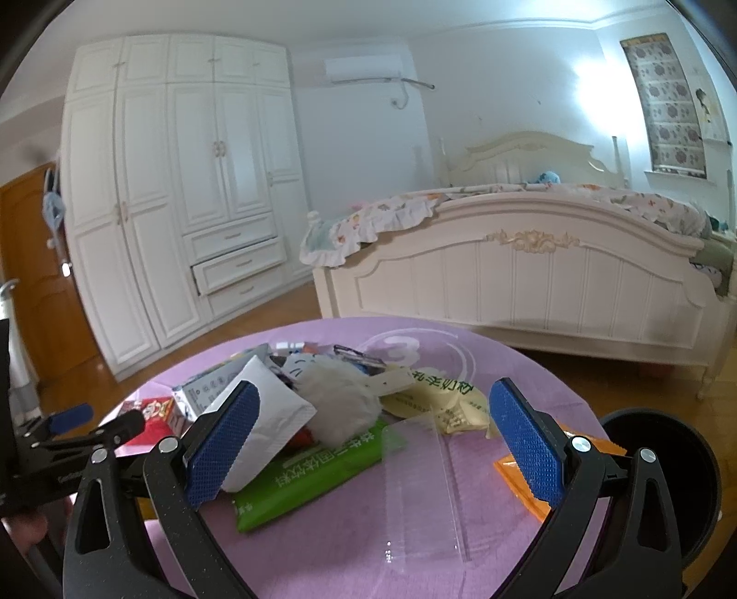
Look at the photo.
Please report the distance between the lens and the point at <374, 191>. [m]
I'd estimate 2.819 metres.

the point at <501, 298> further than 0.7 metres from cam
Yes

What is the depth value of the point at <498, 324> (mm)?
It's about 1018 millimetres away.

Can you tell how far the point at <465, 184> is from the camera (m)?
Around 2.746 metres.

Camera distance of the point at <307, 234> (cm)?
Looks like 128.4 centimetres.

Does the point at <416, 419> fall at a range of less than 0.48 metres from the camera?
Yes

